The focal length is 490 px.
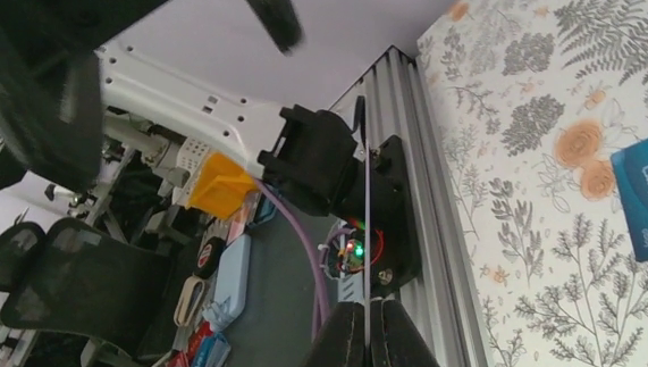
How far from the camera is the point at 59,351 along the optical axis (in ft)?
9.233

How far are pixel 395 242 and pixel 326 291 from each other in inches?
4.64

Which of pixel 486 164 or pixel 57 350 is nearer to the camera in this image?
pixel 486 164

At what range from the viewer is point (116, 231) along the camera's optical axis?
11.402 feet

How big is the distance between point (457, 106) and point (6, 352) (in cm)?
356.5

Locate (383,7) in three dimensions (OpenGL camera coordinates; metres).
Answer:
(0.086, 0.255, -0.686)

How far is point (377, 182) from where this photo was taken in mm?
506

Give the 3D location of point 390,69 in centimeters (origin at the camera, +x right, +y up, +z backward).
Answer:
(9.9, 16.6, -69.9)

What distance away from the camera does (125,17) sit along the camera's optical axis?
0.511 feet

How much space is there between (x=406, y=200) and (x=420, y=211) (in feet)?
0.079

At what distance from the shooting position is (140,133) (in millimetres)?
1372

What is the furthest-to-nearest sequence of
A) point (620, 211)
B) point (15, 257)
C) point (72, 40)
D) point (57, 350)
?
point (57, 350) > point (15, 257) > point (620, 211) > point (72, 40)

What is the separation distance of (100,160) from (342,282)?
1.459 feet

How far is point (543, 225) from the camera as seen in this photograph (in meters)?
0.352

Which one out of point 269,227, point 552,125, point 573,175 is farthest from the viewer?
point 269,227

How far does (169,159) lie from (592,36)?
1.226 meters

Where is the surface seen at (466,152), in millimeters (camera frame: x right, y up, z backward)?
(141, 30, -467)

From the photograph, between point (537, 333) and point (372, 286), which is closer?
point (537, 333)

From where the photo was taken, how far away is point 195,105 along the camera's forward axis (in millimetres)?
435

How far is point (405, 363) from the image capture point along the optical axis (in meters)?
0.067

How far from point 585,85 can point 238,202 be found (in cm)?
65.9

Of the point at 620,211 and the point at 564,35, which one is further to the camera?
the point at 564,35

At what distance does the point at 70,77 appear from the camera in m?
0.125
